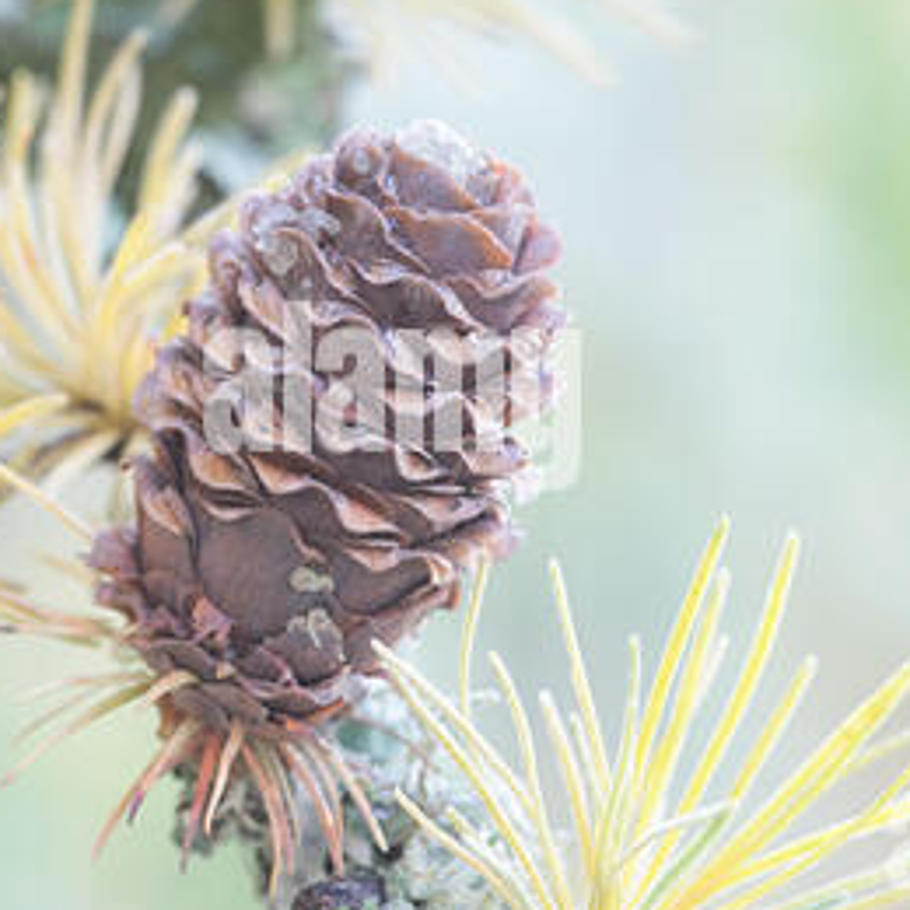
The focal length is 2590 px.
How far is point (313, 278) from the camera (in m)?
0.123
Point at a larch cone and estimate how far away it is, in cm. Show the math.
Position in the image: (330, 453)
Opposite edges: (190, 838), (449, 131)
Apparent size = sqrt((449 - 190)**2 + (838 - 131)**2) = 753 px
Real size ~ 3.6 cm
Distance from the camera = focal length * real size / apparent size = 2590 * 3.6 / 753 = 12.4 cm
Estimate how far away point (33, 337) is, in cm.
15.4
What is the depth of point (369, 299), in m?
0.122
